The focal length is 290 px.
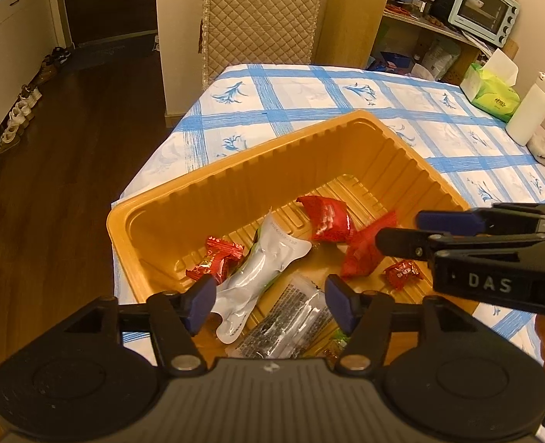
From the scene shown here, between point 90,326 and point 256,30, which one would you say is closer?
point 90,326

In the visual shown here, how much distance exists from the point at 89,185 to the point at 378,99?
126.0 cm

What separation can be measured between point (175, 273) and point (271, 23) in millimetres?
993

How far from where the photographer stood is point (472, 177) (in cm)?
35.7

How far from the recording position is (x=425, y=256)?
0.153 m

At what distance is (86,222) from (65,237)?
4.72 inches

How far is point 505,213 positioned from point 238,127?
0.299 m

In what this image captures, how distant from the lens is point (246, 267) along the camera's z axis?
0.216 metres

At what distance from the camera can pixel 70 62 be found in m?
1.799

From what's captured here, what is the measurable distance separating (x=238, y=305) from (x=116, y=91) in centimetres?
192.8

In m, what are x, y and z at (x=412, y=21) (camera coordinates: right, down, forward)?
(0.498, -0.697, 0.748)

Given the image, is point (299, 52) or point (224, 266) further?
point (299, 52)

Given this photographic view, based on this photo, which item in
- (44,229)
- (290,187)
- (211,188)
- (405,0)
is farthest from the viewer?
(44,229)

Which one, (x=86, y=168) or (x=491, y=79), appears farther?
(x=86, y=168)

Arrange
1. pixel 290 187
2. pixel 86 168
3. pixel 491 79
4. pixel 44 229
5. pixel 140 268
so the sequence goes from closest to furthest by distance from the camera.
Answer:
pixel 140 268 → pixel 290 187 → pixel 491 79 → pixel 44 229 → pixel 86 168

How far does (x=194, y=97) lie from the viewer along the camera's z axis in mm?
1310

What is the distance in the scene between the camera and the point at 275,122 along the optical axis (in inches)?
14.01

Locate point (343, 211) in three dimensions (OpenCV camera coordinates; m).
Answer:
(0.063, -0.009, 0.248)

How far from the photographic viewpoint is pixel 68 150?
1.249 metres

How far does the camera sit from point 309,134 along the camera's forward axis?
0.249m

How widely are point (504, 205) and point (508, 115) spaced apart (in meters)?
0.573

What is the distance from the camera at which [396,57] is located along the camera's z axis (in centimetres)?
109.2

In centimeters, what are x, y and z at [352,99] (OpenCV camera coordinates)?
(12.6, -19.1, 41.5)
